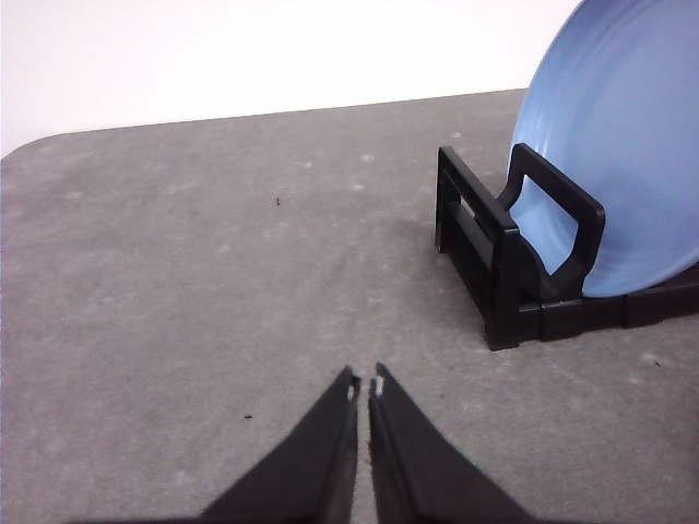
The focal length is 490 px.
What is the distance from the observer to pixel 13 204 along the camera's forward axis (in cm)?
49.8

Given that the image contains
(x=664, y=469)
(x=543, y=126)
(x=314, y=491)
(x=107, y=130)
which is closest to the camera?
(x=314, y=491)

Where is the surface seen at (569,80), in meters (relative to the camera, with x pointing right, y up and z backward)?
(0.145, 0.127, -0.351)

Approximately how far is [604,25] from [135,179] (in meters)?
0.453

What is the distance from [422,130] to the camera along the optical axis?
1.968 ft

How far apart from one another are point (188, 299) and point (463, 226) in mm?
195

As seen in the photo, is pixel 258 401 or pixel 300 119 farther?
pixel 300 119

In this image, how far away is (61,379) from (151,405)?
0.212 feet

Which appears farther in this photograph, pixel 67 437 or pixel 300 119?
pixel 300 119

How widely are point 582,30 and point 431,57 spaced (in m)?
0.367

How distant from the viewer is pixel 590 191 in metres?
0.328

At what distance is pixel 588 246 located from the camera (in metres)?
0.269

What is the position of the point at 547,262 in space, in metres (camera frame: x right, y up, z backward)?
(0.117, -0.001, -0.315)

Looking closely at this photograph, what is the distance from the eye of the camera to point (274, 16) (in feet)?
2.073

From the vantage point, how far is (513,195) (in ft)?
1.171

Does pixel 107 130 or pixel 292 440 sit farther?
pixel 107 130

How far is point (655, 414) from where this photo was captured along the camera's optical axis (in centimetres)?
24.2

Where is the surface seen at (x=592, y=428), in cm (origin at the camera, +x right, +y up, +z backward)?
(10.9, -8.0, -23.9)

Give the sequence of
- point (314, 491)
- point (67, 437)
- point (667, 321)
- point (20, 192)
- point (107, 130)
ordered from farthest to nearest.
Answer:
point (107, 130) > point (20, 192) > point (667, 321) > point (67, 437) > point (314, 491)

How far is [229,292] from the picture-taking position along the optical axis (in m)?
0.350

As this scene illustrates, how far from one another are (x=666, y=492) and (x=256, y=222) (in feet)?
1.122

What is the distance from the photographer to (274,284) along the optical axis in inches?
13.90

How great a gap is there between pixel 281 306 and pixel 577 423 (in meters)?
0.189
